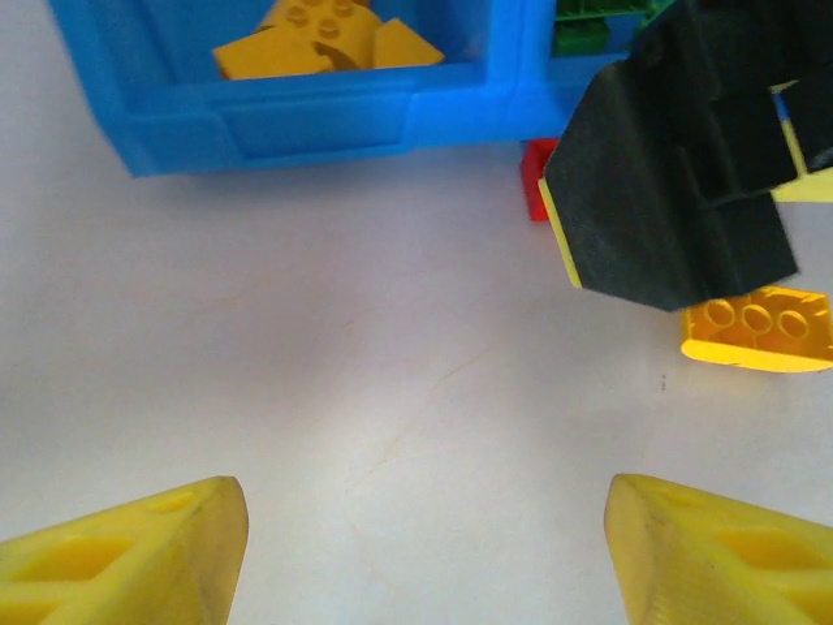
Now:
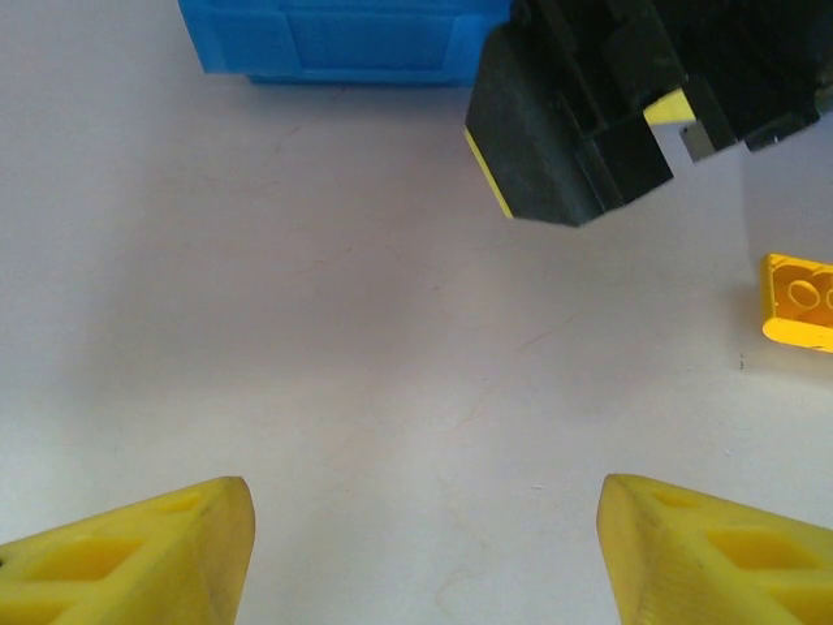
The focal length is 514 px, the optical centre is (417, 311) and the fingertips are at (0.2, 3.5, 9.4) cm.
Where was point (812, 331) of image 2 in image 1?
[729, 350]
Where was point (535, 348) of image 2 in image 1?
[452, 381]
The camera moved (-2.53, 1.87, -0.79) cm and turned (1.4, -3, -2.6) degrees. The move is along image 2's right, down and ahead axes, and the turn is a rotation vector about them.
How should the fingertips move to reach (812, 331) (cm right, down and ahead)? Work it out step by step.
Same point in image 1: (729, 350)
Lens distortion: small
Without the rotation = (729, 350) rotated by (-1.4, 3, 2.6) degrees = (765, 379)
Parallax in y = 379 - 331 = 48 px
Pixels from centre = 379 - 311 = 68 px
Depth = (focal length * move down - pixels from centre * move ahead) / parallax = (514 * 1.87 - 68 * (-0.79)) / 48 = (961.18 - (-53.72)) / 48 = 1014.9 / 48 = 21.1 cm
Right of the camera ~ 16.5 cm
Down from the camera ~ 0.8 cm
From the fingertips = (right, down, depth) - fingertips = (16.5, 0.8, 21.1) - (0.2, 3.5, 9.4) = (16.3, -2.7, 11.7) cm
Would the fingertips close on that exact spot? no
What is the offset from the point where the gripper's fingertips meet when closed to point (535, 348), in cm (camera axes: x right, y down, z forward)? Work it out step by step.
Same point in image 1: (452, 381)
Lens distortion: small
Without the rotation = (452, 381) rotated by (-1.4, 3, 2.6) degrees = (476, 396)
Parallax in x = 476 - 535 = -59 px
Pixels from centre = 476 - 417 = 59 px
Depth = (focal length * move right - pixels from centre * move ahead) / parallax = (514 * (-2.53) - 59 * (-0.79)) / (-59) = (-1300.42 - (-46.61)) / (-59) = -1253.81 / (-59) = 21.3 cm
Right of the camera = (x - centre x) * depth / focal length = (535 - 417) * 21.3 / 514 = 4.9 cm
Down from the camera = (y - centre y) * depth / focal length = (348 - 311) * 21.3 / 514 = 1.5 cm
From the fingertips = (right, down, depth) - fingertips = (4.9, 1.5, 21.3) - (0.2, 3.5, 9.4) = (4.7, -2.0, 11.9) cm
Would the fingertips close on that exact spot? no
